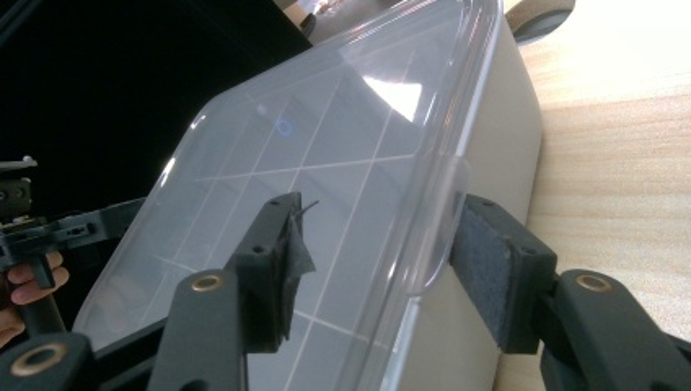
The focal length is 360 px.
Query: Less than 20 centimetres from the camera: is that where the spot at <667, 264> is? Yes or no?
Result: Yes
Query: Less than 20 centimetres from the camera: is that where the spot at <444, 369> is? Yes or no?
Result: Yes
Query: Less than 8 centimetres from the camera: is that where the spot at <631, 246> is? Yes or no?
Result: No
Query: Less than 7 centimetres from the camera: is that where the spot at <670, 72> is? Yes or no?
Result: No
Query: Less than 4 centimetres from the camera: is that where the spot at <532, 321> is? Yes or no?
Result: No
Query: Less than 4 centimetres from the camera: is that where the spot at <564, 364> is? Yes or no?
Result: No
